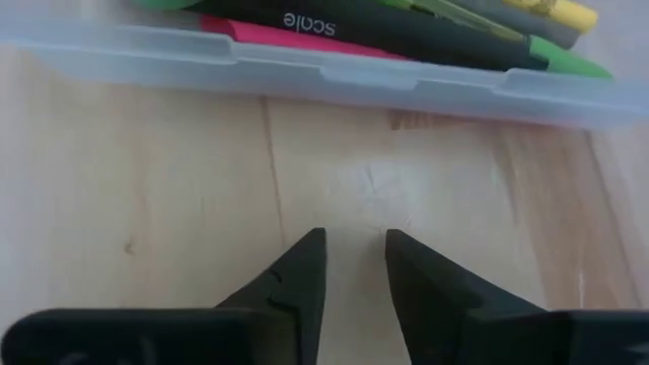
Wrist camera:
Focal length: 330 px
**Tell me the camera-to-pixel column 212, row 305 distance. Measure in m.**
0.11 m.

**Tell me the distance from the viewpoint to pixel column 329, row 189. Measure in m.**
0.13 m.

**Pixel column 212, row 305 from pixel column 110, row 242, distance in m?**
0.04 m.

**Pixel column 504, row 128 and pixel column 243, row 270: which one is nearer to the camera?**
Pixel column 243, row 270.

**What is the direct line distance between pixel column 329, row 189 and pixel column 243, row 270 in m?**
0.04 m.

